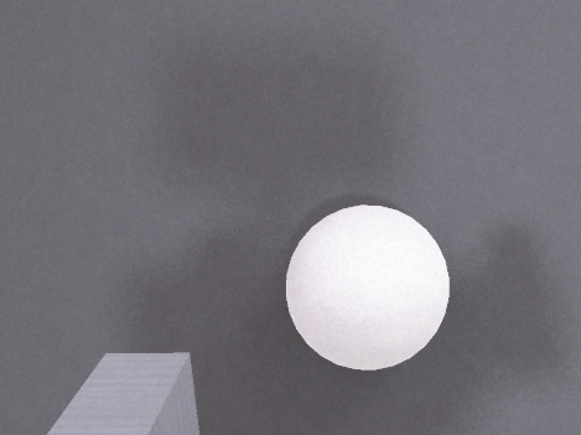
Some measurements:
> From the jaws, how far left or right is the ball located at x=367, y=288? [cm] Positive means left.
1.5
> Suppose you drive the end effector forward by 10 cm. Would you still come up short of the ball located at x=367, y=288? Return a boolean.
False
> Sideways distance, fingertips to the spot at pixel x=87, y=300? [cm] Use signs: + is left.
9.9
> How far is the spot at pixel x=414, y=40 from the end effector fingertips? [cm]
14.2
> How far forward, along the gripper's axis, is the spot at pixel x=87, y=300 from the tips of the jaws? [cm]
9.8
